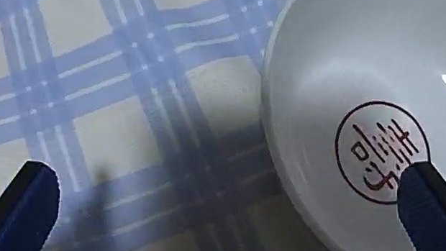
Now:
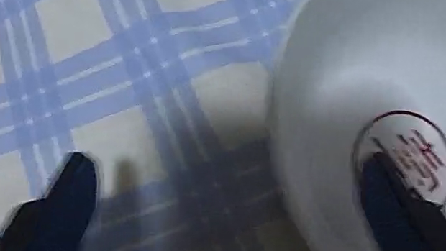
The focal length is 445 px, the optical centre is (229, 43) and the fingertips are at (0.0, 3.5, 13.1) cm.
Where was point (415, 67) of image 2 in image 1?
[392, 62]
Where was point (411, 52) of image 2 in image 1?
[389, 49]
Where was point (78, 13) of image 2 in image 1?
[79, 9]
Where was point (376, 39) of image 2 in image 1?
[357, 36]
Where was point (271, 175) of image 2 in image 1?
[268, 162]
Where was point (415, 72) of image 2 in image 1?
[392, 67]
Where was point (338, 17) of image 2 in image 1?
[321, 16]
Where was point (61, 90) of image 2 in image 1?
[63, 82]
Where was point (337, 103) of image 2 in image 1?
[320, 94]
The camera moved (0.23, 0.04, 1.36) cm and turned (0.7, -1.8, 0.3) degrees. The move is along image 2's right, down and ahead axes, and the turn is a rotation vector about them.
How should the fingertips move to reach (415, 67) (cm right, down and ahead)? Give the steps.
In image 1: (392, 62)
Lens distortion: too large to triangulate
Depth ≈ 15.3 cm
Right of the camera ≈ 6.8 cm
Down from the camera ≈ 0.9 cm
From the fingertips = (right, down, depth) - fingertips = (6.8, 0.9, 15.3) - (0.0, 3.5, 13.1) = (6.8, -2.6, 2.2) cm
Between the fingers? no
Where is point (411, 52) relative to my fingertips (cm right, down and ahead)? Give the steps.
In image 1: (389, 49)
Lens distortion: too large to triangulate
Depth ≈ 15.1 cm
Right of the camera ≈ 6.6 cm
Down from the camera ≈ 0.3 cm
From the fingertips = (right, down, depth) - fingertips = (6.6, 0.3, 15.1) - (0.0, 3.5, 13.1) = (6.6, -3.2, 2.0) cm
Between the fingers? no
